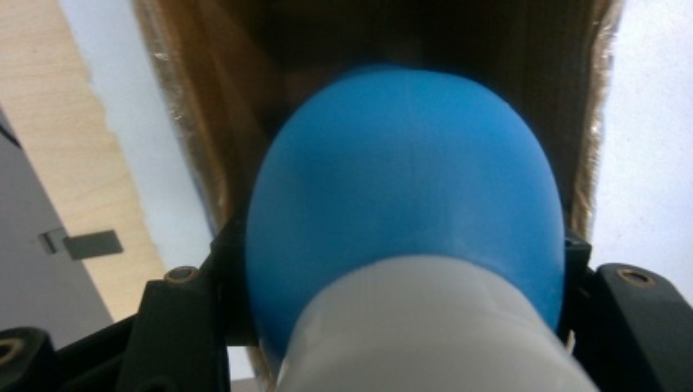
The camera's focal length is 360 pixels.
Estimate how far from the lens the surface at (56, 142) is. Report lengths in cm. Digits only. 25.9
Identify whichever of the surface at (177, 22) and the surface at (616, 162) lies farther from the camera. surface at (616, 162)
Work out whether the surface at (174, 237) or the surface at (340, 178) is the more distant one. surface at (174, 237)
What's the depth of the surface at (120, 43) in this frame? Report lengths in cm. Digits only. 22.5
